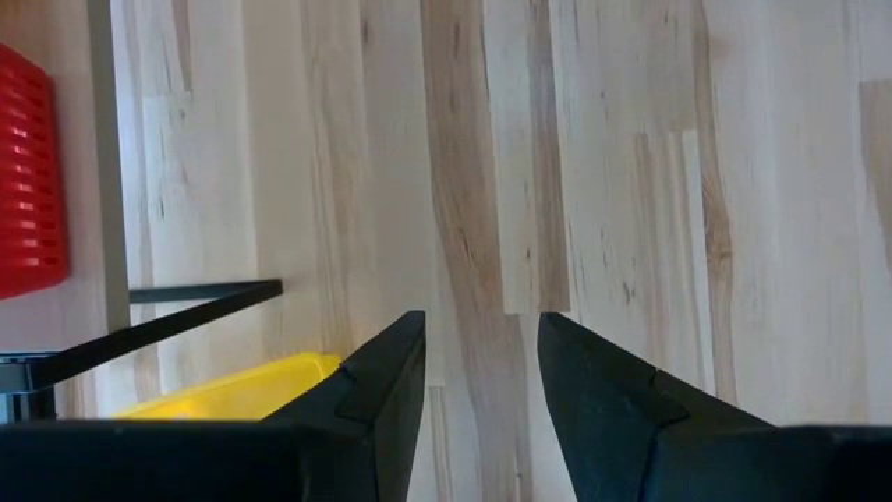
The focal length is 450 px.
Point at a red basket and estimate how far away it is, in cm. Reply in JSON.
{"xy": [32, 207], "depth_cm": 17.3}
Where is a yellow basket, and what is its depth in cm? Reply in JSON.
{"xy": [243, 396], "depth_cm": 33.5}
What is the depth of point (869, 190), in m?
0.281
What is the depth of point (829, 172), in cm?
28.4
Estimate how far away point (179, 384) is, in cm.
34.6
